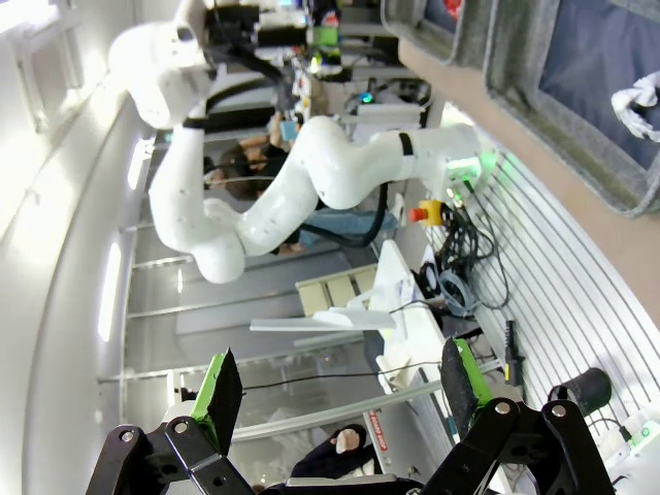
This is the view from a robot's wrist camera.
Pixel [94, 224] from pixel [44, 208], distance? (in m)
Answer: Taking depth into account, pixel [94, 224] and pixel [44, 208] are 0.79 m apart.
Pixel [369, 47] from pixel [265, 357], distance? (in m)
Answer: Taking depth into account, pixel [369, 47] and pixel [265, 357] are 2.54 m apart.
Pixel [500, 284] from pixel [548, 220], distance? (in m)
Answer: Taking depth into account, pixel [500, 284] and pixel [548, 220] are 0.22 m apart.
